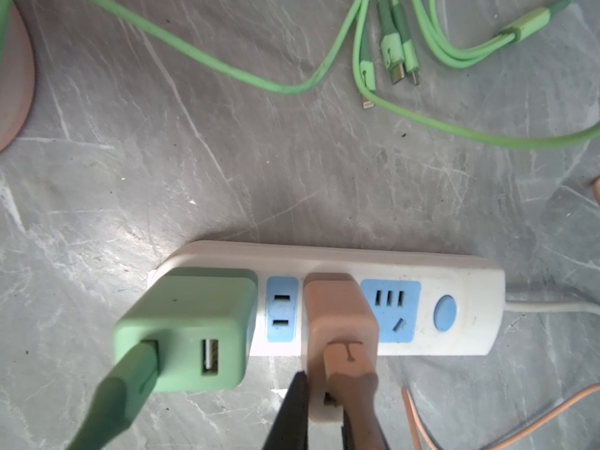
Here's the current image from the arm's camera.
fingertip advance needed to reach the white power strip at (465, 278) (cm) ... 6
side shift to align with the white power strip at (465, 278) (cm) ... right: 8
